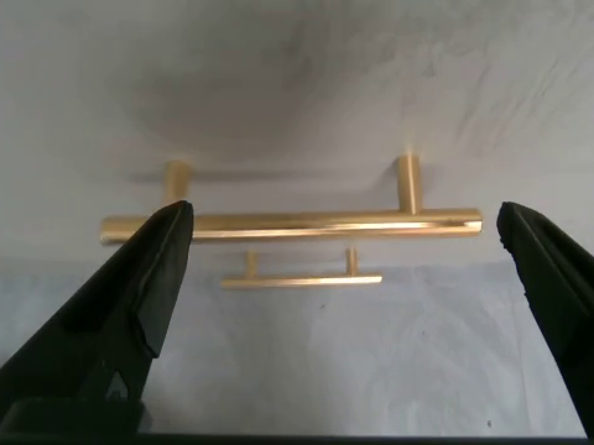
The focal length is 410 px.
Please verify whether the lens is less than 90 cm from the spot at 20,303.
yes

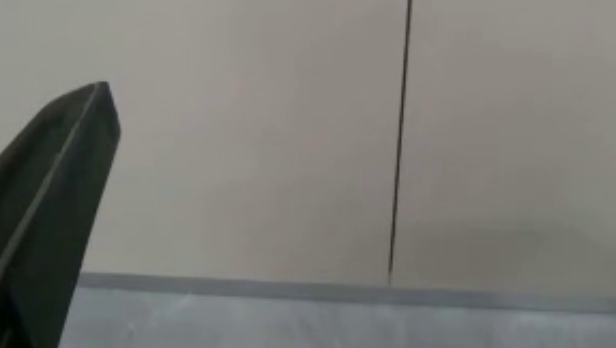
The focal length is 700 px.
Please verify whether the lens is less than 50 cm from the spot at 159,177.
no

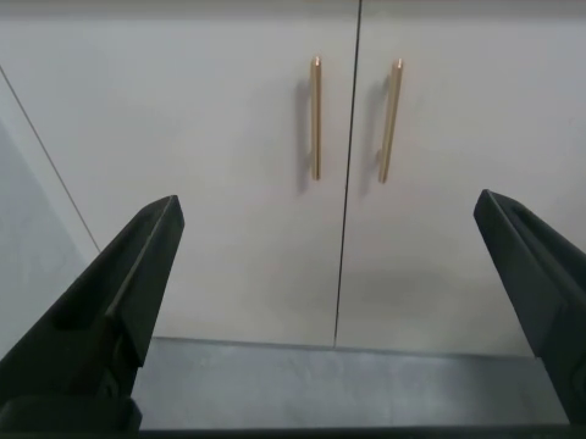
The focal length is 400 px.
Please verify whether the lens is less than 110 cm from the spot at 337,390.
yes

